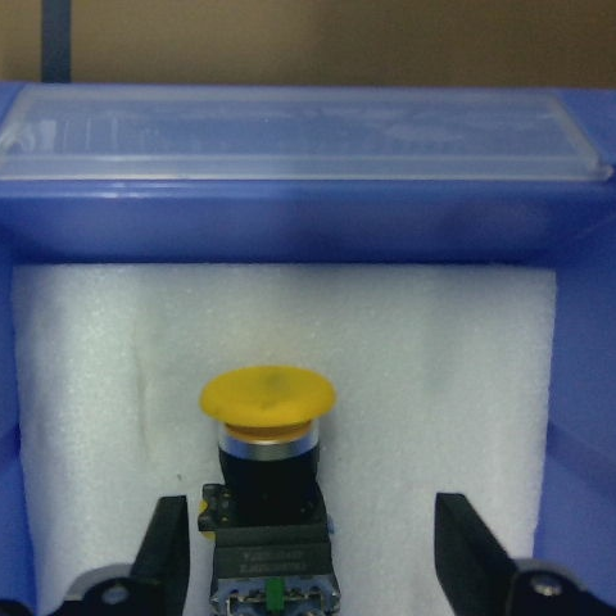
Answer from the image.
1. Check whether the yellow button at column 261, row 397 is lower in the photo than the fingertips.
no
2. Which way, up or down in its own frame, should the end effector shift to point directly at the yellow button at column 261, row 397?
up
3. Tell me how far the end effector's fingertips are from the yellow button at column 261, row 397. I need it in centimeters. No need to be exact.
about 4 centimeters
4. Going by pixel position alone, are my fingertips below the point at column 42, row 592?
no
